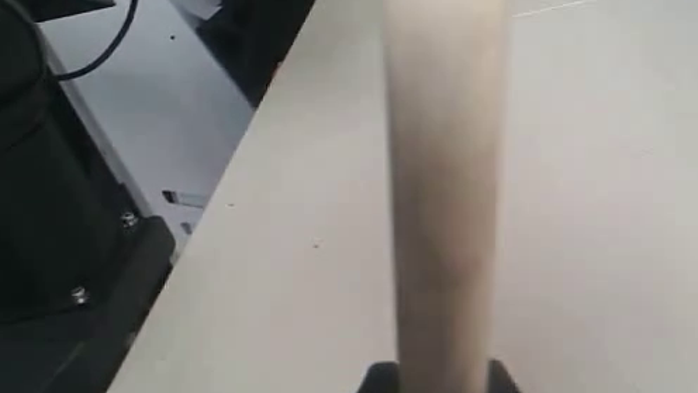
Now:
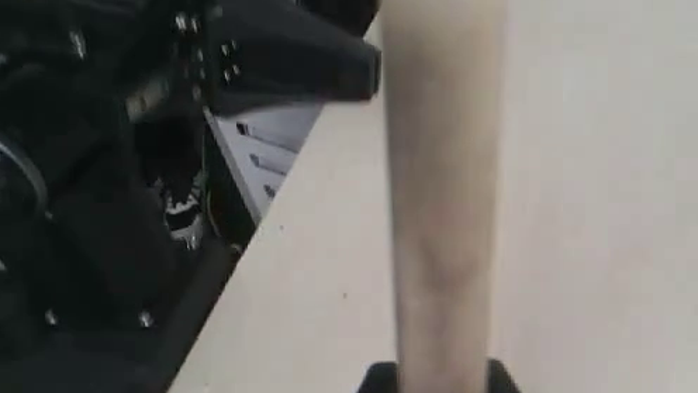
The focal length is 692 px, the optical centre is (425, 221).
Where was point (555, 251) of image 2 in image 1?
[542, 165]
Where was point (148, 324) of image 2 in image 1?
[83, 301]
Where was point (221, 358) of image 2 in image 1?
[179, 332]
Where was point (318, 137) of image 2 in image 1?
[258, 124]
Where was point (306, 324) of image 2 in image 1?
[276, 281]
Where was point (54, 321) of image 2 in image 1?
out of view
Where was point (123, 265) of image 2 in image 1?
[44, 230]
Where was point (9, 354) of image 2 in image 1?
out of view
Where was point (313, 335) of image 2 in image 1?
[286, 290]
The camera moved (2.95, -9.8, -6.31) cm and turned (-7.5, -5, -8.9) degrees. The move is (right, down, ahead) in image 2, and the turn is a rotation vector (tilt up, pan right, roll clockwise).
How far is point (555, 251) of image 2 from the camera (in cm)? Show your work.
Same point in image 1: (542, 165)
Lens distortion: small
Without the rotation = (542, 165) rotated by (7.5, 5, 8.9) degrees = (623, 95)
Disparity in y = 95 - 251 = -156 px
Pixels from centre = 95 - 221 = -126 px
Depth = (focal length * move down - pixels from centre * move ahead) / disparity = (692 * (-9.8) - (-126) * (-6.31)) / (-156) = (-6781.6 - 795.06) / (-156) = -7576.66 / (-156) = 48.6 cm
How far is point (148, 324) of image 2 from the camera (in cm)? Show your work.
Same point in image 1: (83, 301)
Lens distortion: small
Without the rotation = (83, 301) rotated by (7.5, 5, 8.9) degrees = (155, 162)
Disparity in y = 162 - 324 = -162 px
Pixels from centre = 162 - 221 = -59 px
Depth = (focal length * move down - pixels from centre * move ahead) / disparity = (692 * (-9.8) - (-59) * (-6.31)) / (-162) = (-6781.6 - 372.29) / (-162) = -7153.89 / (-162) = 44.2 cm
